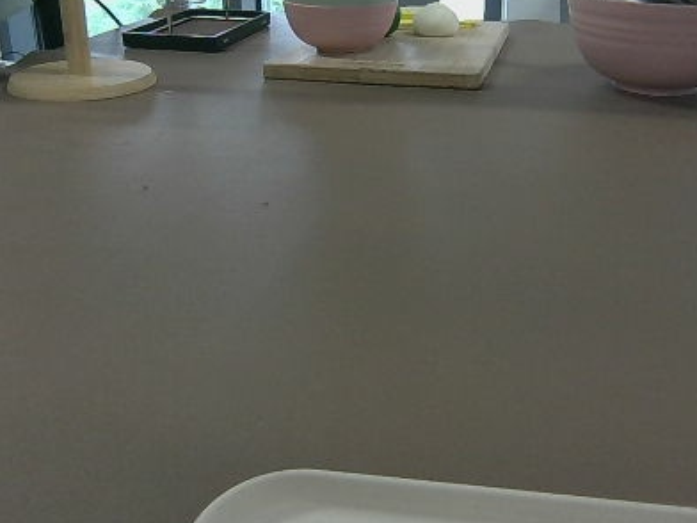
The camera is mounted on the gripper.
- ok so the spot at pixel [614, 504] and the spot at pixel [79, 317], which one is further away from the camera in this shot
[A] the spot at pixel [614, 504]
[B] the spot at pixel [79, 317]
- B
- Give the depth of the spot at pixel [267, 418] relative to the camera.
[A] 0.34 metres
[B] 0.16 metres
[C] 0.74 metres
- A
- how far away is the spot at pixel [358, 205] from the camera in this shot
[A] 0.55 metres
[B] 0.98 metres
- A
- how far between the spot at pixel [267, 418] and the spot at pixel [484, 155]
[A] 0.19 metres
[B] 0.10 metres
[C] 0.36 metres
[D] 0.68 metres
- C
- Estimate the camera's range to the spot at pixel [285, 402].
[A] 0.70 metres
[B] 0.35 metres
- B
- Is the spot at pixel [484, 155] more than 0.3 metres from where the picture was taken?
[A] Yes
[B] No
- A
- Could you work out the distance between the spot at pixel [285, 402] and the spot at pixel [614, 504]?
[A] 0.07 metres
[B] 0.04 metres
[C] 0.28 metres
[D] 0.14 metres
- D
